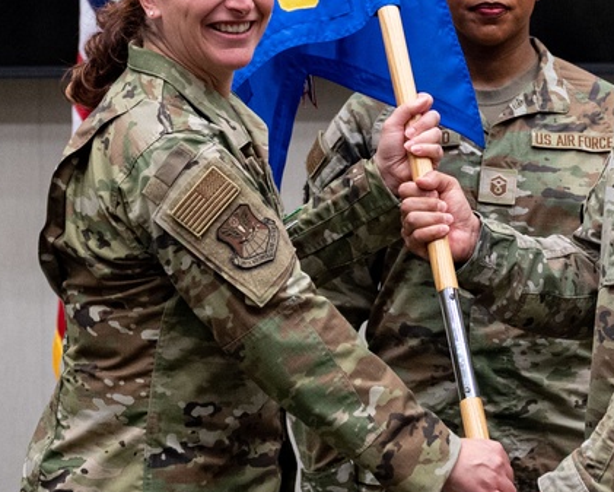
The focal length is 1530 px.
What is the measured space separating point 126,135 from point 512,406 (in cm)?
89

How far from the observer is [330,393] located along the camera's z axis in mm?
1932

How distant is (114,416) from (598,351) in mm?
679

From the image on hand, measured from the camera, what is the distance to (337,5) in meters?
2.49

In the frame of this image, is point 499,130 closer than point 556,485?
No

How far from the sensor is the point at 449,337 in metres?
2.26

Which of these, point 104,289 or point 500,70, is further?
point 500,70

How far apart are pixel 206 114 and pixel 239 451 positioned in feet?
1.43

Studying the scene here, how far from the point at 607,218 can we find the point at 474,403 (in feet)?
1.07

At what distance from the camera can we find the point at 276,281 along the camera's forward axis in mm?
1894

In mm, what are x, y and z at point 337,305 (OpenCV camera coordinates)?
(53, 101, 2622)

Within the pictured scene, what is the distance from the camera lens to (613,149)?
2.23 metres

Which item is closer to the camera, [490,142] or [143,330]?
[143,330]

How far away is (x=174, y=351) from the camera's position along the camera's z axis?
1.94 m

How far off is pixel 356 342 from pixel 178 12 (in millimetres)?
489

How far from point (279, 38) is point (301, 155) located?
4.15 feet

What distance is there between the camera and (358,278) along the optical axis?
2.61 metres

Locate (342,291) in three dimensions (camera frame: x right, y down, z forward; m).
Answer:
(0.06, 0.08, 2.62)

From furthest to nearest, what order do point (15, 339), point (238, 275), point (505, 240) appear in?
point (15, 339), point (505, 240), point (238, 275)

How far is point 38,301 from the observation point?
3853 mm

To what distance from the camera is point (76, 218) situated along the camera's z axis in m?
1.96

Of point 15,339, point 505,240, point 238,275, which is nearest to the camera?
point 238,275

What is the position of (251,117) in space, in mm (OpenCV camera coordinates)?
(-77, -179, 2140)
